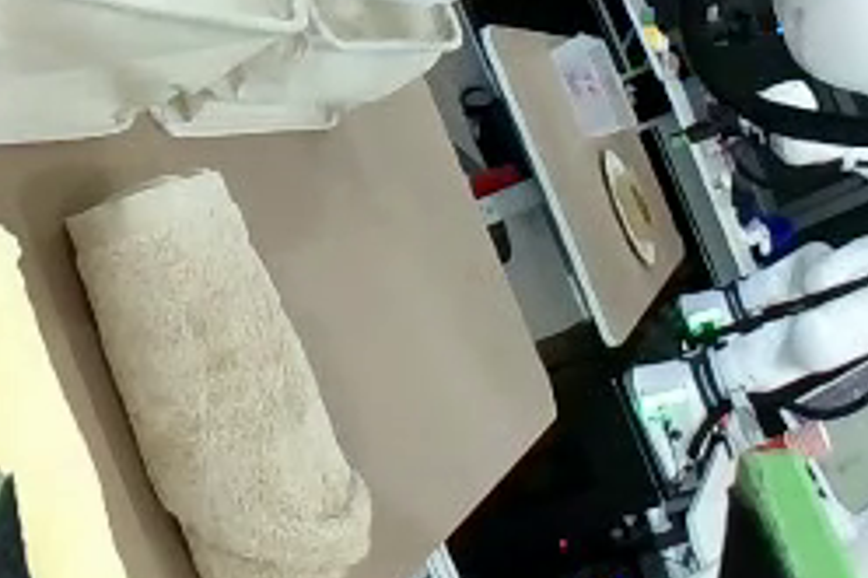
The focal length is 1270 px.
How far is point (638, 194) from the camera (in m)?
2.783
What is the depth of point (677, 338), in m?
2.387
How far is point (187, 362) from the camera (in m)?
0.567
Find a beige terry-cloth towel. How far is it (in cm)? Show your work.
Pixel: (250, 471)
Edges: (134, 434), (303, 357)
Span in pixels = √((303 − 134)² + (434 − 357)²) = 186 px
Physical span ≈ 8.8 cm
Depth = focal length × physical span / span in pixels = 1270 × 8.8 / 186 = 60.1 cm
